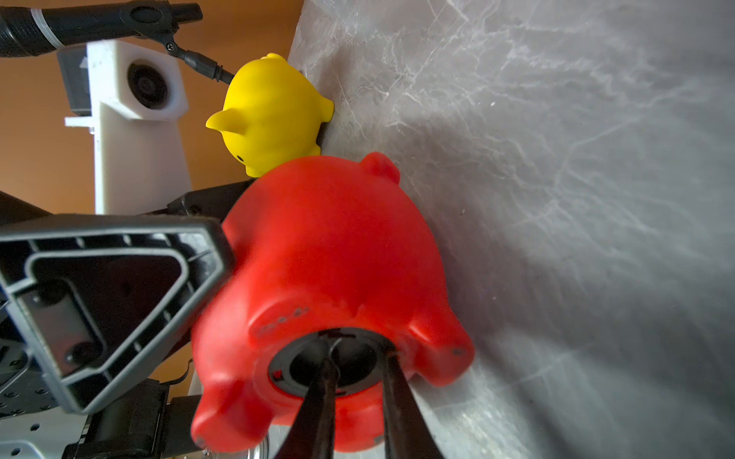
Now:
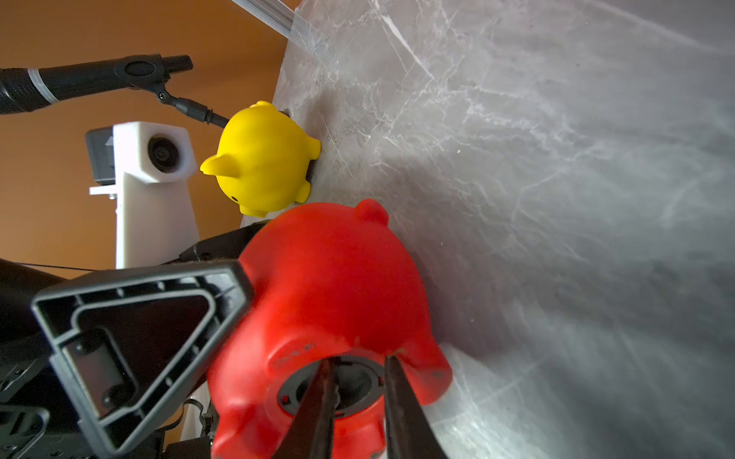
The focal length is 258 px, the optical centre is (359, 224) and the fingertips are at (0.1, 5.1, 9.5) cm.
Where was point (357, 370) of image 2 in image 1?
[360, 343]
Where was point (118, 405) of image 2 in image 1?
[83, 364]
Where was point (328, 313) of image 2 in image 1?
[323, 275]
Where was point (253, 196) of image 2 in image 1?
[258, 154]
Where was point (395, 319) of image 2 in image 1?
[404, 287]
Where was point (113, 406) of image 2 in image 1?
[77, 365]
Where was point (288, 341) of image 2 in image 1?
[274, 304]
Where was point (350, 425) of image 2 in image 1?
[353, 405]
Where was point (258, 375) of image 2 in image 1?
[243, 346]
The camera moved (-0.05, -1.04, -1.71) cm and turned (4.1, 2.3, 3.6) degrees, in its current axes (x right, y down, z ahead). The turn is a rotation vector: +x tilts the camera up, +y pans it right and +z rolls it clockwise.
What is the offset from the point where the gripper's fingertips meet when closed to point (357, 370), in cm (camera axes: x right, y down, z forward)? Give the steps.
Same point in image 1: (360, 343)
Lens distortion: small
Corrected for the turn = (360, 343) rotated by (-4.1, -2.3, -3.6) degrees = (358, 366)
Disparity in y = 366 - 370 = -4 px, too small to triangulate
Depth by eye ~ 9.5 cm
Right of the camera ~ -0.1 cm
Down from the camera ~ 5.0 cm
From the fingertips = (right, down, depth) - fingertips = (-0.1, 5.0, 9.5) - (0.1, 5.1, 9.5) = (-0.2, -0.1, 0.0) cm
If I closed now, would that point be between the fingertips? yes
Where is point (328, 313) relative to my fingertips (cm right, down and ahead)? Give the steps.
Same point in image 1: (323, 275)
Lens distortion: small, but non-square pixels can throw off triangulation
Depth by eye ~ 8.5 cm
Right of the camera ~ -1.0 cm
Down from the camera ~ 2.7 cm
From the fingertips = (right, down, depth) - fingertips = (-1.0, 2.7, 8.5) - (0.1, 5.1, 9.5) = (-1.1, -2.4, -1.0) cm
If I closed now, would that point be between the fingertips? no
